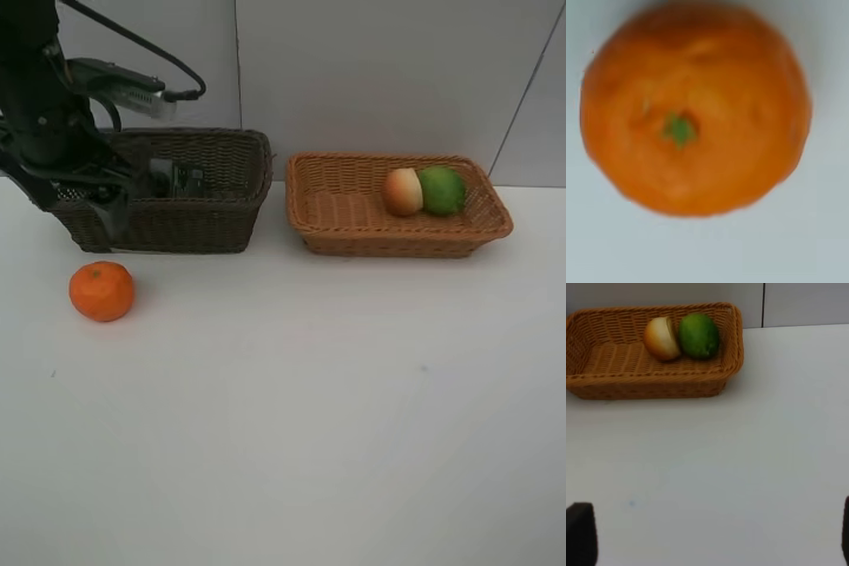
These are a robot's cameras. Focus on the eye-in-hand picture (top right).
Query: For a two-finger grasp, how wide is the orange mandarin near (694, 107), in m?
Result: 0.071 metres.
